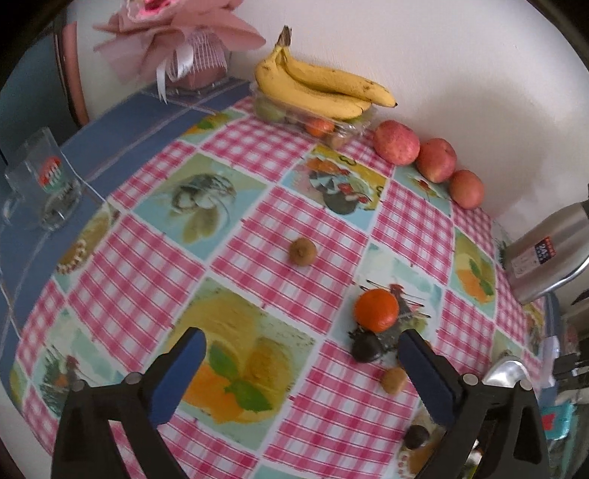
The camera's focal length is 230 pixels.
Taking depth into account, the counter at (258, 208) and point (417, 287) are 20 centimeters apart.
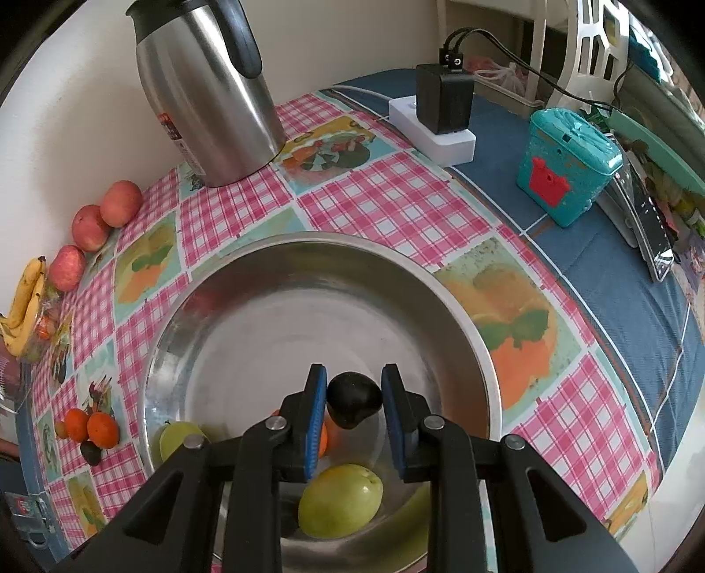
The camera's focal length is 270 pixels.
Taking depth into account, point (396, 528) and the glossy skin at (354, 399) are 9 centimeters apart.
